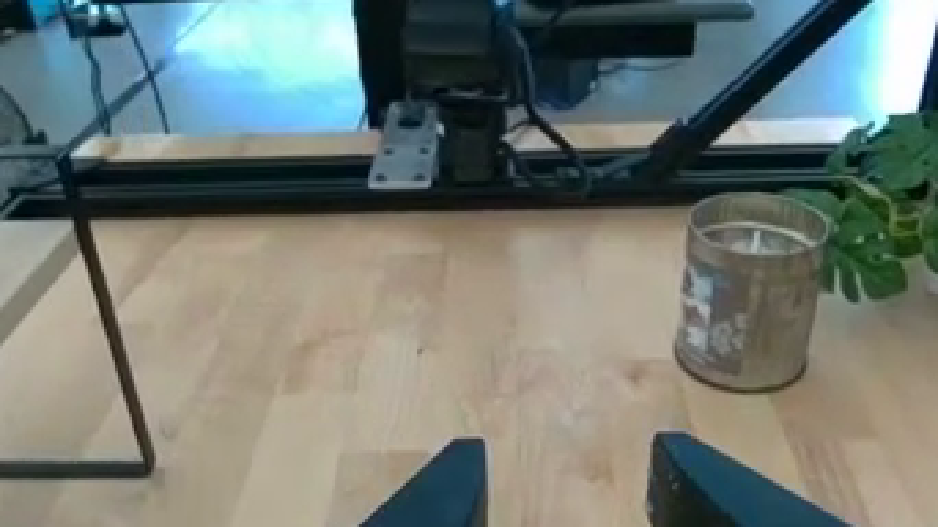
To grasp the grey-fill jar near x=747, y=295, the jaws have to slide right.
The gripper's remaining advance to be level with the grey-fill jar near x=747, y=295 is 350 mm.
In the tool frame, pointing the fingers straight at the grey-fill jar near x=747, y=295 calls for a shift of 131 mm right and 98 mm down.
